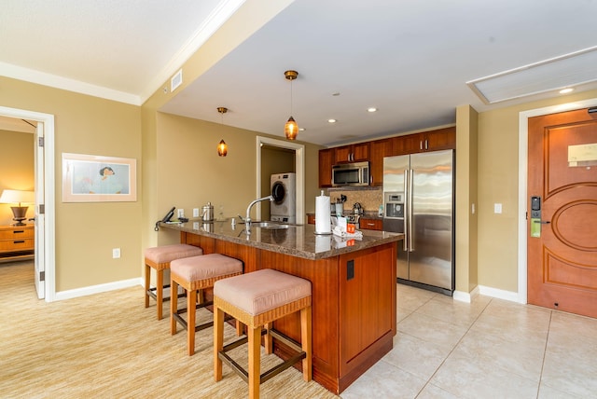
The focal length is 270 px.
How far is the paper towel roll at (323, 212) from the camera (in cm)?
205.7
